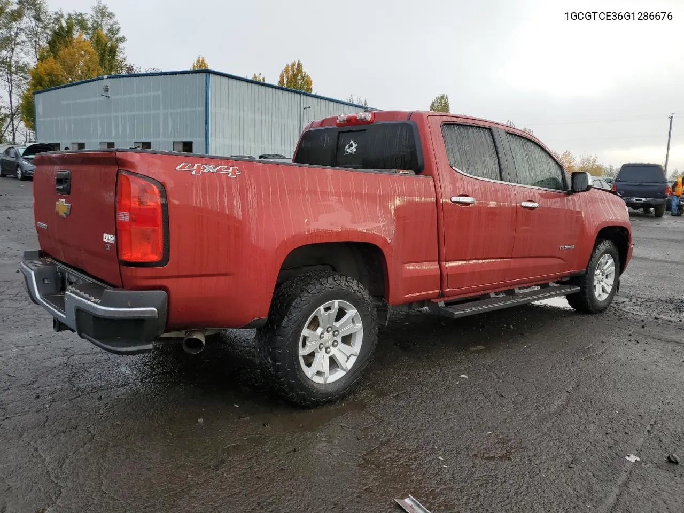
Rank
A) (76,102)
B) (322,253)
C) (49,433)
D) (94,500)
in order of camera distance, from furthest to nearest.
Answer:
(76,102), (322,253), (49,433), (94,500)

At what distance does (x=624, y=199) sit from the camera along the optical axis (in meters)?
21.1

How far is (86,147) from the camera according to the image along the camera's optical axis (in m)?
28.9

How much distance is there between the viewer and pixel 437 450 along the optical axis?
9.31 feet

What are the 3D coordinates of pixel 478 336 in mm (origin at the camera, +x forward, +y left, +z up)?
(5043, -1340, -784)

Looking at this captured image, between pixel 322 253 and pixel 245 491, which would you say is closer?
pixel 245 491

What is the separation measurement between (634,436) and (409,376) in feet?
4.92

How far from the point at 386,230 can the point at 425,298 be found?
0.74 m

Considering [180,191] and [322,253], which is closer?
[180,191]

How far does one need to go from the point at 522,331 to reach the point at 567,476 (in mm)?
2766

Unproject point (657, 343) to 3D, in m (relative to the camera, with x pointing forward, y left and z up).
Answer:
(4.91, -3.01, -0.83)

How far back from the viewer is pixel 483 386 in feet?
12.4

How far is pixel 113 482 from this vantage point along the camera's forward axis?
8.04 feet

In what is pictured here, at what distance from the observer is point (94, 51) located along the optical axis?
4188 cm

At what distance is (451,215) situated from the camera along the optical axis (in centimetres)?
394

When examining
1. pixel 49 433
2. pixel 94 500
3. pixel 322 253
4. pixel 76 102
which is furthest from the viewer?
pixel 76 102

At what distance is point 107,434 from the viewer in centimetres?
289

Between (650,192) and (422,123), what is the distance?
68.5 feet

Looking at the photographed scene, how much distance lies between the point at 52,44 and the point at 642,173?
43.7m

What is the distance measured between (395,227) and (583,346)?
2.47 metres

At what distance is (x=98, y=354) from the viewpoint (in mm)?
4141

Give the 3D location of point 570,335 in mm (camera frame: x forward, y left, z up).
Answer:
(5125, -2283, -786)

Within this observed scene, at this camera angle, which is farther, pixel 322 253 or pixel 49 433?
pixel 322 253
